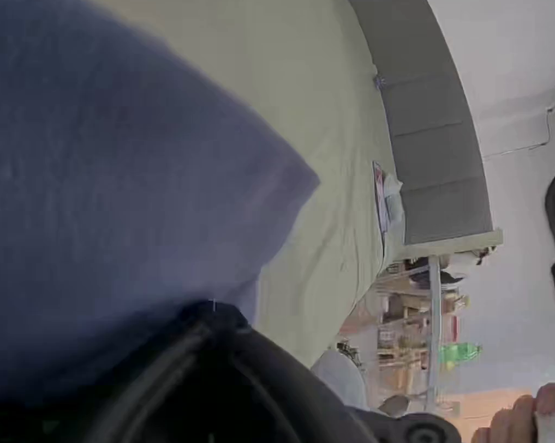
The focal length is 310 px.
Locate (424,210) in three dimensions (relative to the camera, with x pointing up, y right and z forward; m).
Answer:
(0.021, 0.444, 0.881)

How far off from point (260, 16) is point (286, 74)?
2.44 inches

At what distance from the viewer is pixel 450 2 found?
1.32 metres

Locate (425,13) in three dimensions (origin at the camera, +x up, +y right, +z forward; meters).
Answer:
(0.650, 0.529, 0.802)

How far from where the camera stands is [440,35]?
2.615ft

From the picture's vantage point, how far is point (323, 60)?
41.6 cm

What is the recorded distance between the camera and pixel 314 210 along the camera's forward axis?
0.31 metres

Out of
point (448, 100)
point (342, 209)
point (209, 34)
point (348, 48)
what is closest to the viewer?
point (209, 34)

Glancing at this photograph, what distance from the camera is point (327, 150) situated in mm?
364

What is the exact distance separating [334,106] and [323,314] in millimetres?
282

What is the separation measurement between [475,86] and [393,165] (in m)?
0.99

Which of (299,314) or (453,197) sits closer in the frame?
(299,314)

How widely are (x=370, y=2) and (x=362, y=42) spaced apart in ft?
0.73

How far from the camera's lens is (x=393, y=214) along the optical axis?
80.6 centimetres

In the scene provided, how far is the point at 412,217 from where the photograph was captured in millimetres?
893

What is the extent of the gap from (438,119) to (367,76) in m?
0.27

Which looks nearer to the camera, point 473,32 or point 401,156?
point 401,156

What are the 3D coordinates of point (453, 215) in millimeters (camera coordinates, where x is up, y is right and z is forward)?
(2, 531, 852)

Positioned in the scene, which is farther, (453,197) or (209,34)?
(453,197)

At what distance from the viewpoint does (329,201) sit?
13.99 inches

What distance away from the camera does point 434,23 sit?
79.8 cm

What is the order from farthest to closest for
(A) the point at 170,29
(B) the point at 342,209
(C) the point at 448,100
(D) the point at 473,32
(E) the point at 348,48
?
1. (D) the point at 473,32
2. (C) the point at 448,100
3. (E) the point at 348,48
4. (B) the point at 342,209
5. (A) the point at 170,29

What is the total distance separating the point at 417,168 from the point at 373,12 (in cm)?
54.1
